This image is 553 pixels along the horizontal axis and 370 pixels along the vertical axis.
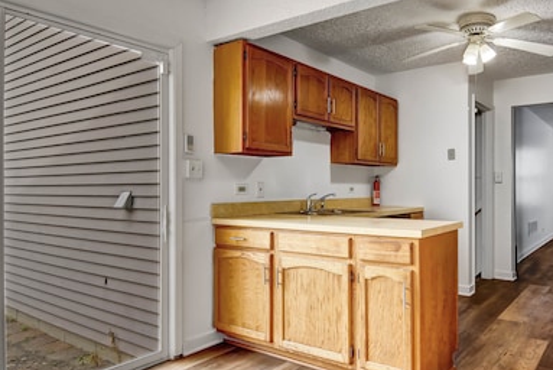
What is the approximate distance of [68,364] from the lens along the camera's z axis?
307 cm

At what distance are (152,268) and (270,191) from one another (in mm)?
1104

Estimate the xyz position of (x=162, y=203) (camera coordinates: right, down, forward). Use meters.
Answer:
(-0.72, 0.11, 3.03)

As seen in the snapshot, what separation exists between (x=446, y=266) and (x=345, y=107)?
1965 millimetres

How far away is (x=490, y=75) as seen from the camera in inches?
184

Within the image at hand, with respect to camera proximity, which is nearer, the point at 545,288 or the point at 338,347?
the point at 338,347

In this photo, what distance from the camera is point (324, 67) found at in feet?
13.7

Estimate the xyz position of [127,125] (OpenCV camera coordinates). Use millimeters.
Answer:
(-959, -403, 3104)

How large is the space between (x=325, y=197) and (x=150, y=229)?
1.56 meters

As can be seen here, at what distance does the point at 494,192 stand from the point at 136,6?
167 inches

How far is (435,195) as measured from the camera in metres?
4.51

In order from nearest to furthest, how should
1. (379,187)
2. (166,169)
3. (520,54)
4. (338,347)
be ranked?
(338,347) → (166,169) → (520,54) → (379,187)

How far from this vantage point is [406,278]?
2.25 metres

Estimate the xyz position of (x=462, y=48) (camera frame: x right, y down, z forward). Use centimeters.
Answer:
(168, -124, 375)

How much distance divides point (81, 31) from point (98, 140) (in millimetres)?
756

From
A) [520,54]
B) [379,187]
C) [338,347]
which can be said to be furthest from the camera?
[379,187]

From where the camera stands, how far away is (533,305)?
12.5 ft

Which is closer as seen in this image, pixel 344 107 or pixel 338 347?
pixel 338 347

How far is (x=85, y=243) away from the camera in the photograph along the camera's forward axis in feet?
10.4

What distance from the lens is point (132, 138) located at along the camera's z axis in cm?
309

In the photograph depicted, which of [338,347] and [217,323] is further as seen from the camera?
[217,323]

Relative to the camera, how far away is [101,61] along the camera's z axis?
309 cm

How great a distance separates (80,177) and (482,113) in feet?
14.1
